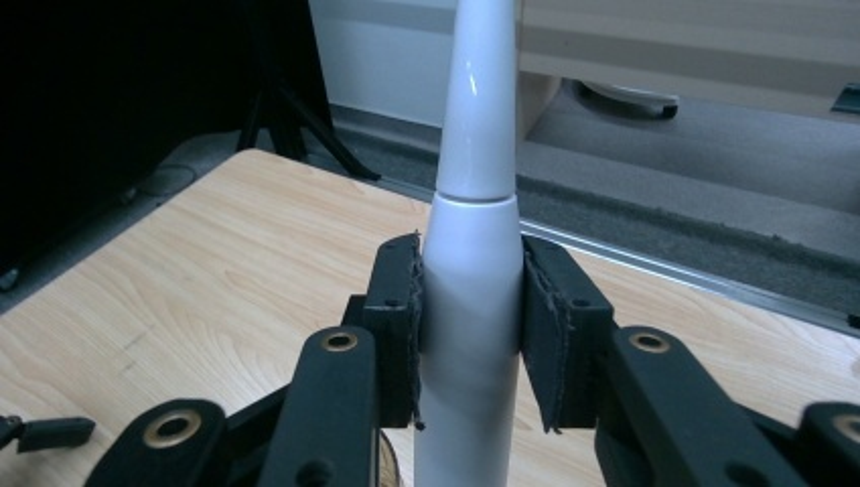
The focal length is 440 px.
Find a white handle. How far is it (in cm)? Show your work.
Pixel: (467, 305)
Edges: (425, 241), (520, 246)
Size in the image = √((520 − 425)² + (246 − 241)²) = 95 px
Real size ≈ 2.0 cm
Depth = focal length × real size / size in the image = 440 × 2.0 / 95 = 9.3 cm
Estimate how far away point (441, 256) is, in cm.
8.9
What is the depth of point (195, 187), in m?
0.550
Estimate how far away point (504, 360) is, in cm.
9.5
